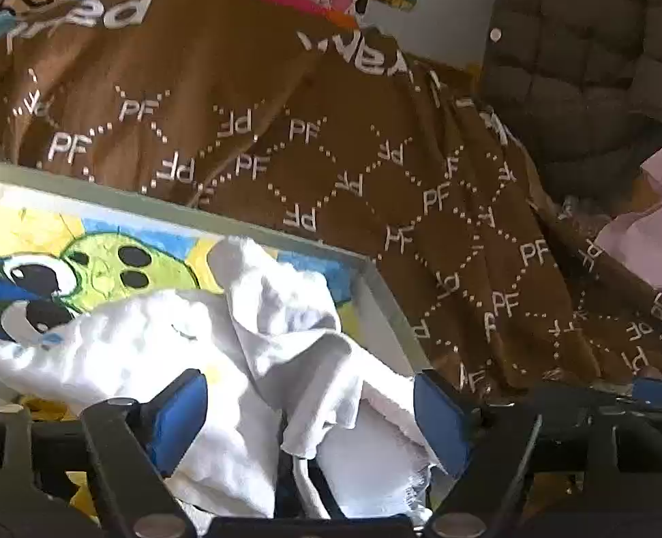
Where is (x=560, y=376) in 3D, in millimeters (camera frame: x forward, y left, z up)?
(367, -181, -85)

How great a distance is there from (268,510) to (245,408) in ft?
0.142

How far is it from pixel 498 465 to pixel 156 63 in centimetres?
48.6

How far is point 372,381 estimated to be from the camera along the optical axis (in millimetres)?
258

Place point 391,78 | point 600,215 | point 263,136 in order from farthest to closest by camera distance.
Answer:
1. point 600,215
2. point 391,78
3. point 263,136

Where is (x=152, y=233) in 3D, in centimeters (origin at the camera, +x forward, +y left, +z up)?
(36.4, 13.3, 2.6)

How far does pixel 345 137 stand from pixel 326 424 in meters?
0.351

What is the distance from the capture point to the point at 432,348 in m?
0.391

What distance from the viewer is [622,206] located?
0.649 metres

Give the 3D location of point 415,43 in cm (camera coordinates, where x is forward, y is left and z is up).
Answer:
(99.7, -18.2, 47.5)

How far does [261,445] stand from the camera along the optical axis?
0.641ft

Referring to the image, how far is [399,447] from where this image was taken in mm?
246

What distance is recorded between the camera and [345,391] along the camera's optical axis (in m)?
0.222

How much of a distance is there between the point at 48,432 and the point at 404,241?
1.396 feet

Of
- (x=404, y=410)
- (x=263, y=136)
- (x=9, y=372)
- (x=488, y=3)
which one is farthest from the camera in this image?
(x=488, y=3)

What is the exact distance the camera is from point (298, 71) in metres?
0.515

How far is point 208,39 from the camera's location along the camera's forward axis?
49.2 cm

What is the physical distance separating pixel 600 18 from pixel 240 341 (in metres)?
0.738

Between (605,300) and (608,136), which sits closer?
(605,300)

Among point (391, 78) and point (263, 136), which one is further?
point (391, 78)

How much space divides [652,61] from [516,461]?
72.7cm

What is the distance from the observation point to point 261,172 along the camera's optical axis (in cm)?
46.2

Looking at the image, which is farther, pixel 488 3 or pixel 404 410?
pixel 488 3
